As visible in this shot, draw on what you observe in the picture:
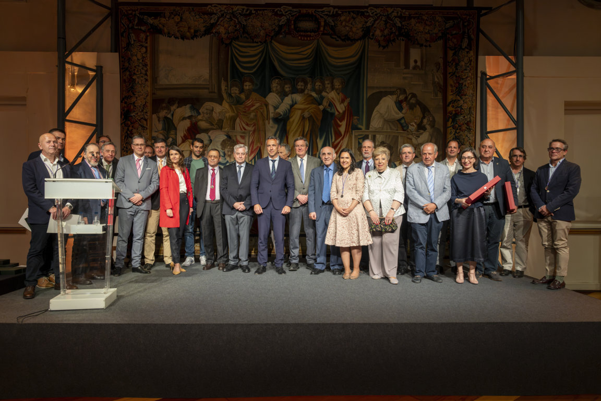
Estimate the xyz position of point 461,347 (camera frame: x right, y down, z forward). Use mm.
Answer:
(1250, 1141, 2703)

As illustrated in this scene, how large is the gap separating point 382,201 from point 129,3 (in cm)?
556

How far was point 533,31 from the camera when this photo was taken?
21.2 feet

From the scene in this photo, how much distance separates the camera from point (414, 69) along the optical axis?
6.31 metres

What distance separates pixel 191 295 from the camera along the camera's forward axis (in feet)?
11.6

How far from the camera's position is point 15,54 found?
20.3 ft

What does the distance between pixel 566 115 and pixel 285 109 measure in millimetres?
5281

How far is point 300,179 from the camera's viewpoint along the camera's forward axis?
4820mm

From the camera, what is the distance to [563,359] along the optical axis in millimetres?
2730

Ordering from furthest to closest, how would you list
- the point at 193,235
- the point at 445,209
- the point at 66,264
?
1. the point at 193,235
2. the point at 445,209
3. the point at 66,264

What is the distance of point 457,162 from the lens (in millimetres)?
4906

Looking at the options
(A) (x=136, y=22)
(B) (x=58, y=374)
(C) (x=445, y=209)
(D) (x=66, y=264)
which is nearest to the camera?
(B) (x=58, y=374)

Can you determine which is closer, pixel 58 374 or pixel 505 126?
pixel 58 374

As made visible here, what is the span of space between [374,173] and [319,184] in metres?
0.75

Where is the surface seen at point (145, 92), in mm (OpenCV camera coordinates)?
(-2738, -1910, 6141)

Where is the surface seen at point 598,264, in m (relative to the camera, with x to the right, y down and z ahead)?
(5.52, 1.18, 6.45)

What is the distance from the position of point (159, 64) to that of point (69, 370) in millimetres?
5205

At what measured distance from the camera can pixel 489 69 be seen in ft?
20.7

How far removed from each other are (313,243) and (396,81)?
11.5ft

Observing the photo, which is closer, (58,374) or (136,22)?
(58,374)

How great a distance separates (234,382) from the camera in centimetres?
264

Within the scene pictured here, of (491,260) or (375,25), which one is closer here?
(491,260)

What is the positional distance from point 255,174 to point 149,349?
2.56m
